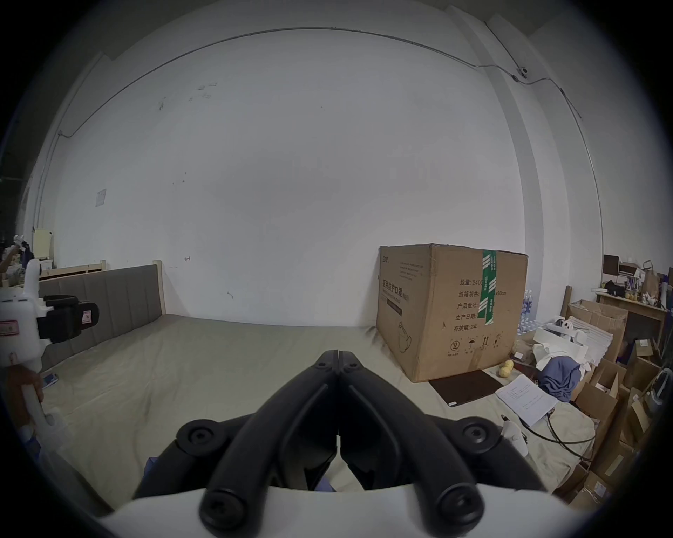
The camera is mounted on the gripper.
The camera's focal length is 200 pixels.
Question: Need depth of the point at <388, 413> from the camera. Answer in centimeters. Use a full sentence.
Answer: From the lens, the point at <388, 413> is about 5.6 centimeters away.

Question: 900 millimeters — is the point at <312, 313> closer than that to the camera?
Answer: No

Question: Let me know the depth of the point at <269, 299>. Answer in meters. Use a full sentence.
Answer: The z-distance from the camera to the point at <269, 299> is 1.174 meters.

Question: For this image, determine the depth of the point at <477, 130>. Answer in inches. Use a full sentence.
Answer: The point at <477, 130> has a depth from the camera of 45.1 inches.

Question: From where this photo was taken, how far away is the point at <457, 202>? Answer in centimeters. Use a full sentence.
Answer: The point at <457, 202> sits 119.9 centimeters from the camera.

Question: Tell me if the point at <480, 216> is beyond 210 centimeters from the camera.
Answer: No

